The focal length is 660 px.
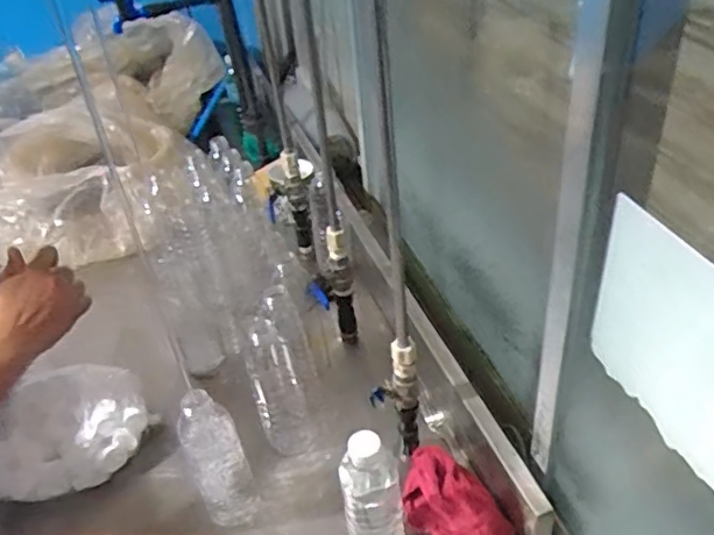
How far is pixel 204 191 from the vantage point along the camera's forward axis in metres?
1.025

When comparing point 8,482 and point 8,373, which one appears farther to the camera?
point 8,482

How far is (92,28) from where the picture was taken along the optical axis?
4.319 feet

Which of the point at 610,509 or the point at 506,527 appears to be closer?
the point at 610,509

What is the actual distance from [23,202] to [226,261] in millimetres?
399

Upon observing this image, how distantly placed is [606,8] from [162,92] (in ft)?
4.071

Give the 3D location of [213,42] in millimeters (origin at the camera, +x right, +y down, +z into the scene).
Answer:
(-317, -501, 1482)

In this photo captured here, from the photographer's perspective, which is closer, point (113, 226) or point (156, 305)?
point (156, 305)

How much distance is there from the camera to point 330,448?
863 mm

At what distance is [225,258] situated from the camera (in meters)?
1.087

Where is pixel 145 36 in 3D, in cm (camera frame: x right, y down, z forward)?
(-44.8, -48.9, 141.7)

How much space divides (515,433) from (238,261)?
51.4 centimetres

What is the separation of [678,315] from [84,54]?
1272 millimetres

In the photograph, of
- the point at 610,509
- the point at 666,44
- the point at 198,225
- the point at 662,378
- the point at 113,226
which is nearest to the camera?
the point at 666,44

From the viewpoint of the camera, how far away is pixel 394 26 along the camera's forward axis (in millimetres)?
1320

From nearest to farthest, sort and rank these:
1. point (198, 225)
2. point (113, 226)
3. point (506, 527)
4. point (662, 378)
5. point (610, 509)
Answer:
point (662, 378), point (610, 509), point (506, 527), point (198, 225), point (113, 226)

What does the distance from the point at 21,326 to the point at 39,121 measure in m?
0.719

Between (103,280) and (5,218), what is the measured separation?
18.7 cm

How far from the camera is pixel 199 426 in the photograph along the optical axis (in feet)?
2.300

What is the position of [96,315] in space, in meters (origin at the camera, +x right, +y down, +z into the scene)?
(-0.439, 0.081, 1.131)

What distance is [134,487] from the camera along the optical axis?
0.854 metres

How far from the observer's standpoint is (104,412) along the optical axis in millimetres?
847

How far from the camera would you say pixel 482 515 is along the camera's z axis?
2.442 ft
